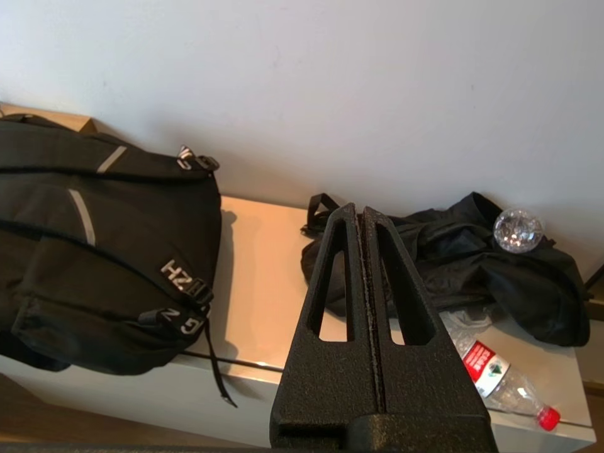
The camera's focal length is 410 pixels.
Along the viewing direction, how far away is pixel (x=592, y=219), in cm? Maybe 70.5 cm.
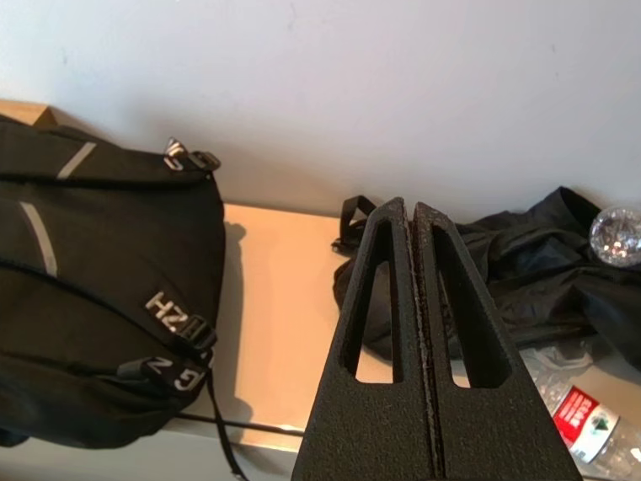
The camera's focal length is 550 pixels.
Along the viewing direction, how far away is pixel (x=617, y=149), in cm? Maybe 64.3 cm.
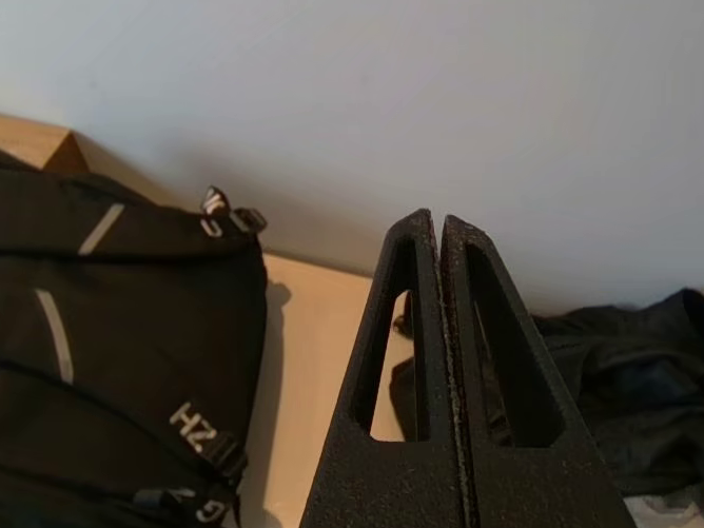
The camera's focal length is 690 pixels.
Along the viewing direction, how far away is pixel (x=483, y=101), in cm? Maybe 59.8 cm.
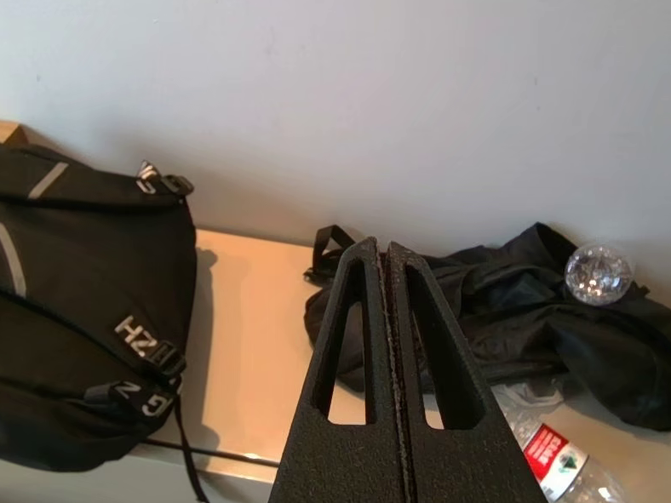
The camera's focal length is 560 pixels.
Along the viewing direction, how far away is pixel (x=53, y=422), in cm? Maybe 46.3 cm.
